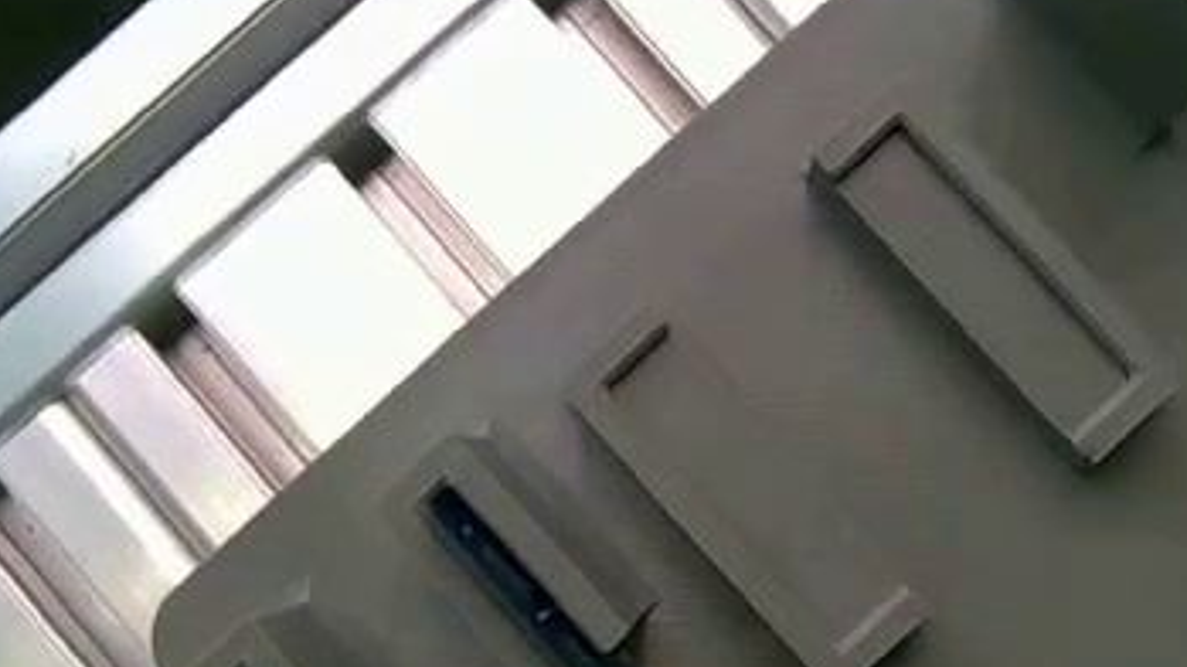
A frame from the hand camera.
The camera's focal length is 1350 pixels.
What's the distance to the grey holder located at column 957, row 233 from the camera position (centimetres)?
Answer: 18.8 centimeters.
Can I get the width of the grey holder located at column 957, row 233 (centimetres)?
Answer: 1.8 centimeters.
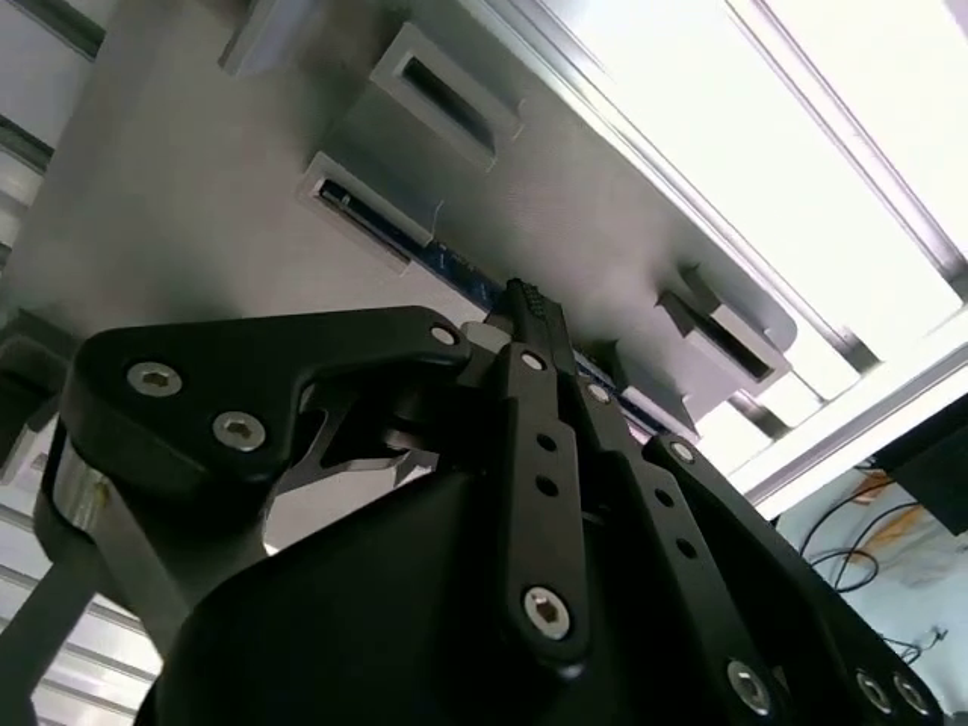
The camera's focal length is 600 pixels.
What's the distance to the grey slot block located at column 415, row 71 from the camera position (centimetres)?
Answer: 14.2 centimeters.
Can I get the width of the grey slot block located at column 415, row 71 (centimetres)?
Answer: 1.5 centimeters.
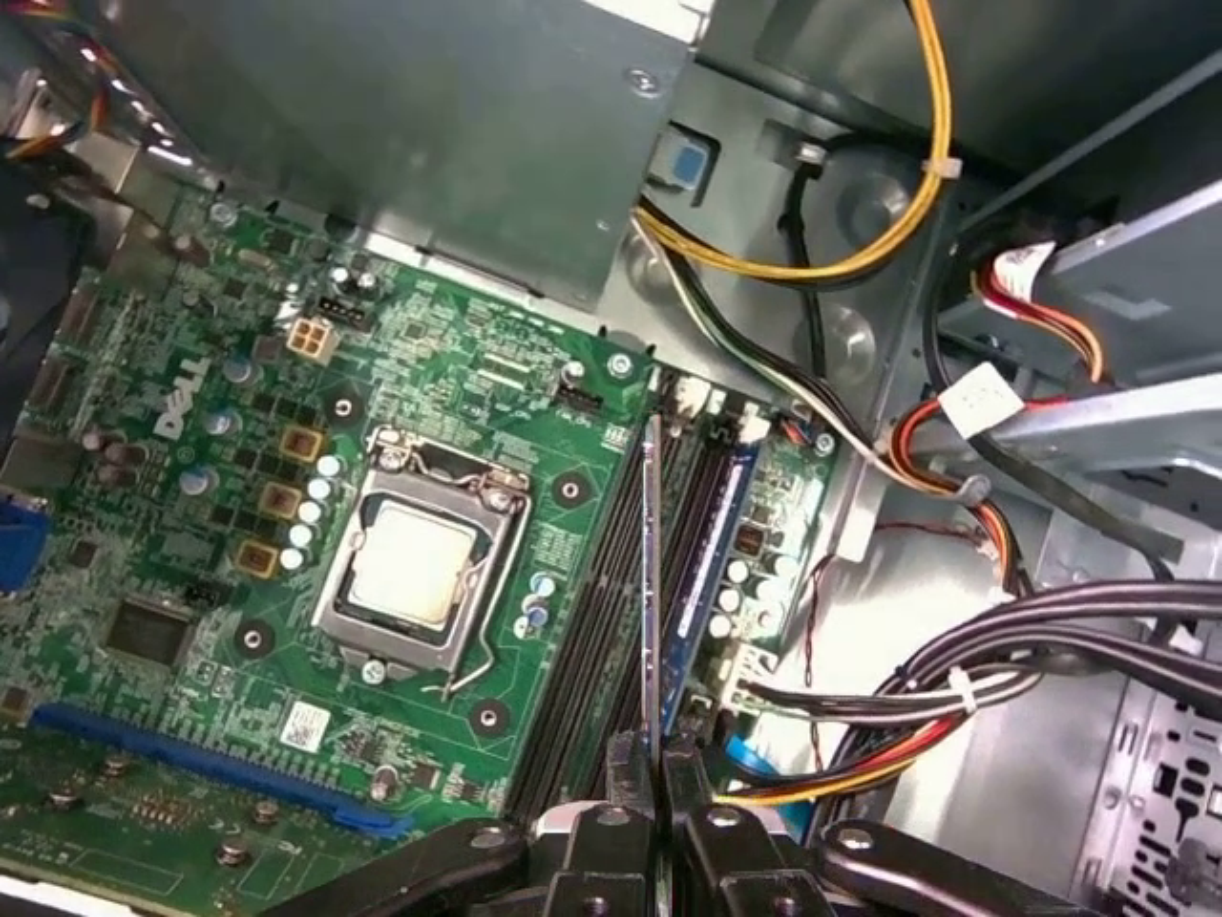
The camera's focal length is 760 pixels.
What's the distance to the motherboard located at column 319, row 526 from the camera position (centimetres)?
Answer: 23.1 centimeters.
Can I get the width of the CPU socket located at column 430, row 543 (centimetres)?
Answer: 5.0 centimeters.
